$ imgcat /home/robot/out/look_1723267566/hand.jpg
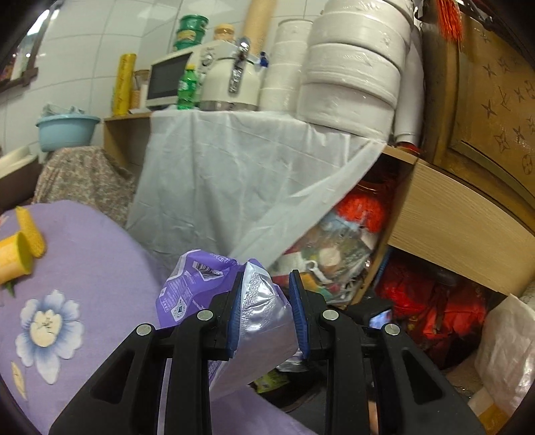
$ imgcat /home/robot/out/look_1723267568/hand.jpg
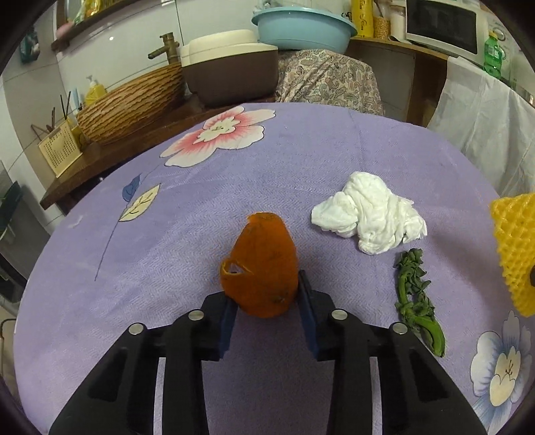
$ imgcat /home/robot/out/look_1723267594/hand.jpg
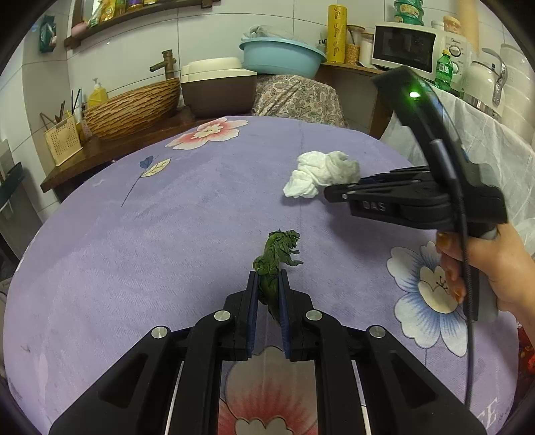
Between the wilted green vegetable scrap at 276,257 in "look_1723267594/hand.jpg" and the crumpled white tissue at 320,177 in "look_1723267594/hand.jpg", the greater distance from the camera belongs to the crumpled white tissue.
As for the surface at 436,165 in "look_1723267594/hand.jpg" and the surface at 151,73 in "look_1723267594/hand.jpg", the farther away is the surface at 151,73 in "look_1723267594/hand.jpg".
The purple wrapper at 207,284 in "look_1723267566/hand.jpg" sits 147 mm from the camera.
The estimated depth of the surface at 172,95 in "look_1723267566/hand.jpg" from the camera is 622 mm.
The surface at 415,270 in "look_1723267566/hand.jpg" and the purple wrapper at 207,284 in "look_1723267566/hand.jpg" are 527 mm apart.
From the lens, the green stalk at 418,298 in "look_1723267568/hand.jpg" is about 104 mm away.
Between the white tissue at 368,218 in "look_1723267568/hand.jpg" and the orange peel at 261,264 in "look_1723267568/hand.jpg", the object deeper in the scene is the white tissue.
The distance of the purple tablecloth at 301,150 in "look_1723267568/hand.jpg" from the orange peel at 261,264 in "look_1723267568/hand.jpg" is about 138 mm.
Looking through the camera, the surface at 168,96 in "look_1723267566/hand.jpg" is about 633 mm away.
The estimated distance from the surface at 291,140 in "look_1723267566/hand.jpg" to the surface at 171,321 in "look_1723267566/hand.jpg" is 385 mm.
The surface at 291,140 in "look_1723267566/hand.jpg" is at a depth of 400 mm.
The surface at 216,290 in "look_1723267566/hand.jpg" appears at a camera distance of 144 mm.
